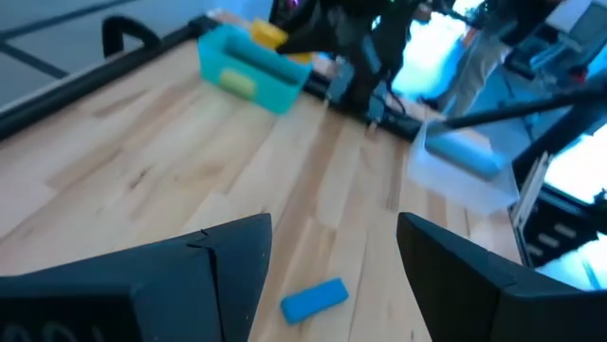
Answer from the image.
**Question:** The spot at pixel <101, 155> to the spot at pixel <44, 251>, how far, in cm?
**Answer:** 13.2

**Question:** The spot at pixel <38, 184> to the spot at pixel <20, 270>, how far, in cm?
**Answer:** 9.8

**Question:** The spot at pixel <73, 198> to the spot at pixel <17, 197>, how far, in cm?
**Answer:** 4.7

